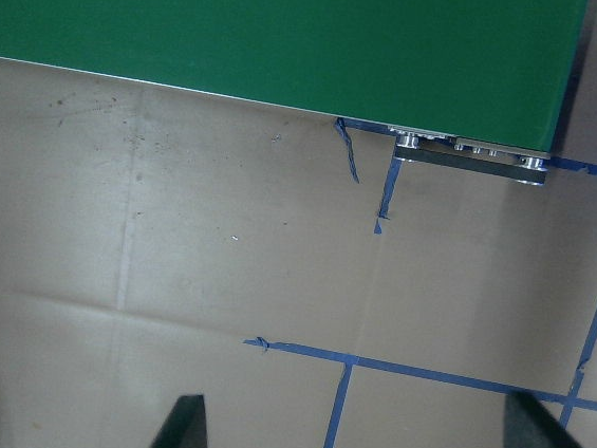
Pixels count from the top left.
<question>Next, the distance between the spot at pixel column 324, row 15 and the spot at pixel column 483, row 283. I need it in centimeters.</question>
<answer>I get 29.7 centimeters.</answer>
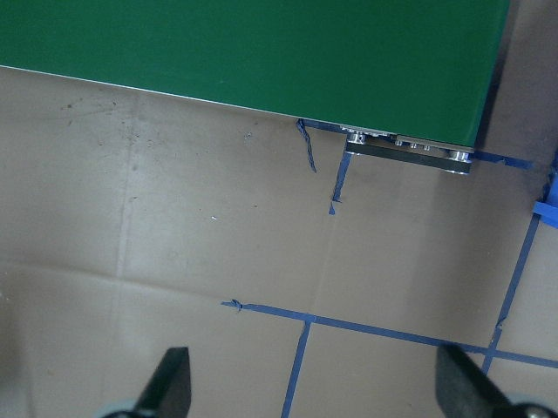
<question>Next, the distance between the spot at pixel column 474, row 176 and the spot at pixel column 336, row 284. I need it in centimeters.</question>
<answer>I get 20.9 centimeters.</answer>
